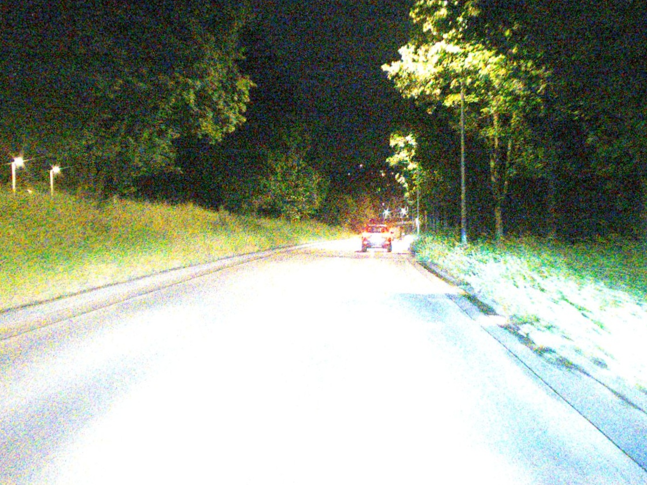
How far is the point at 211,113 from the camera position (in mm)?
30683

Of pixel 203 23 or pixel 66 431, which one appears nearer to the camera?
pixel 66 431

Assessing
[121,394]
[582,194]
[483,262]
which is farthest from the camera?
[582,194]

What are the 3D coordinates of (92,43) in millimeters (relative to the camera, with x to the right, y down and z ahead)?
(-6153, -5097, 25338)

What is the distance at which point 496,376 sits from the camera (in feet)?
31.1

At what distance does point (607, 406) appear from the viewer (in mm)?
7873

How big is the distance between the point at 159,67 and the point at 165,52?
0.56m

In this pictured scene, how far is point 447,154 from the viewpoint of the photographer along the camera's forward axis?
43571mm

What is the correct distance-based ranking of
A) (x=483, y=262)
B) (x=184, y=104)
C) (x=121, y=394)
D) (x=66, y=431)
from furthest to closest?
(x=184, y=104) > (x=483, y=262) > (x=121, y=394) > (x=66, y=431)

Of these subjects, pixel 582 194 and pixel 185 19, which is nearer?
pixel 185 19

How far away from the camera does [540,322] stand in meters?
12.1

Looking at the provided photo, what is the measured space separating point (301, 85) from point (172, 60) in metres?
39.8

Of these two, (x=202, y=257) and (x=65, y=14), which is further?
(x=202, y=257)

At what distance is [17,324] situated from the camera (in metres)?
13.9

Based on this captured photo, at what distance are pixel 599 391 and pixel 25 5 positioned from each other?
22.4 m

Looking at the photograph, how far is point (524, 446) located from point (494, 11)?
55.9 ft

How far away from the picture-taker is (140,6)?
2660cm

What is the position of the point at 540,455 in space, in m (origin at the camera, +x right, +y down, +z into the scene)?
(1.44, 1.35, 6.15)

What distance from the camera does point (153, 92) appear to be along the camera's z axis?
25.9 meters

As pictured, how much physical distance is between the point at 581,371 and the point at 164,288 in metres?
13.3

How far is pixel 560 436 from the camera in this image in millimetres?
6761

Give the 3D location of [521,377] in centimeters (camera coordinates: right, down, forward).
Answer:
(201, 131, 943)

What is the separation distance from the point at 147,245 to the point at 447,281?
26.1 feet
